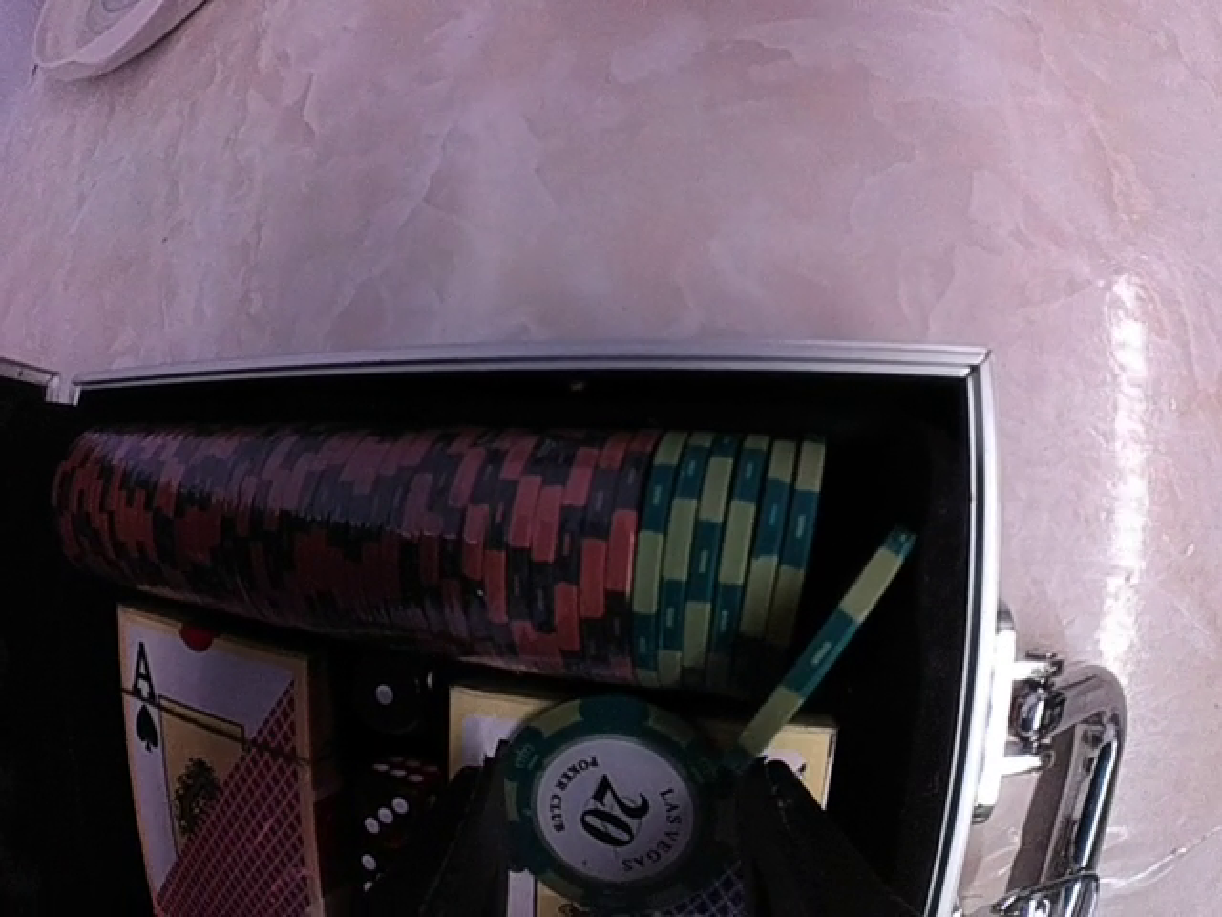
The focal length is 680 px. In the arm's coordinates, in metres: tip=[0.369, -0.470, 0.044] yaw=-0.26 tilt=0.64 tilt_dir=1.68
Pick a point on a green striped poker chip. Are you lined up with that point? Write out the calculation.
Green striped poker chip: at (655, 514)
Spot straight below the gripper: (629, 784)
Gap right in the image ≈ 0.009 m
Gap up in the image ≈ 0.043 m
Image right, in the arm's axes = (cos(yaw), sin(yaw)) = (cos(-0.26), sin(-0.26)) = (0.966, -0.257)
Image up, in the arm's axes = (-sin(yaw), cos(yaw)) = (0.257, 0.966)
Move = gap right · image right + gap up · image up = 0.009 · (0.966, -0.257) + 0.043 · (0.257, 0.966) = (0.020, 0.039) m
Goal = tip + move = (0.369, -0.470) + (0.020, 0.039) = (0.389, -0.431) m
Distance to move = √(0.020² + 0.039²) = 0.044 m
Lined up (within 0.02 m)? 0.044 ≥ 0.02, so no
